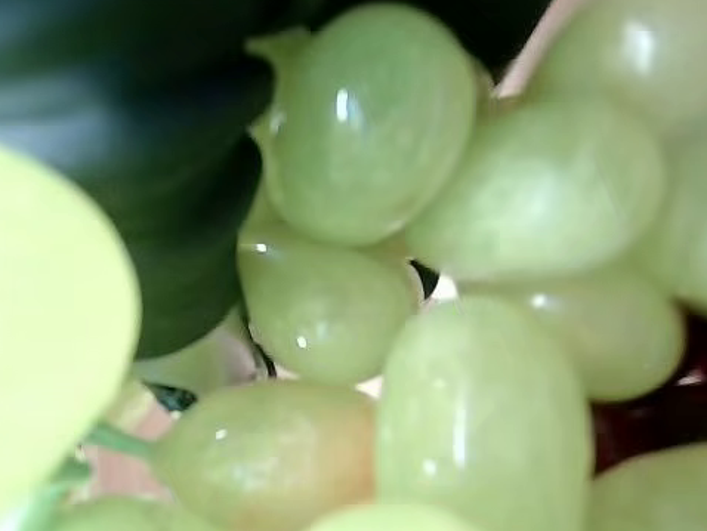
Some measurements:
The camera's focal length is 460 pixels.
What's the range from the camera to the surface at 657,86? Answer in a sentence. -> That's 7.5 centimetres.
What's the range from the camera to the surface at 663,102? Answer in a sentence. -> That's 7.6 centimetres.
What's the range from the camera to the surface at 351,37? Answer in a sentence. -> That's 6.7 centimetres.
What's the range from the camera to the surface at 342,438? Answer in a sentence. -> That's 6.8 centimetres.
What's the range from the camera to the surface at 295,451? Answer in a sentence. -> That's 6.7 centimetres.
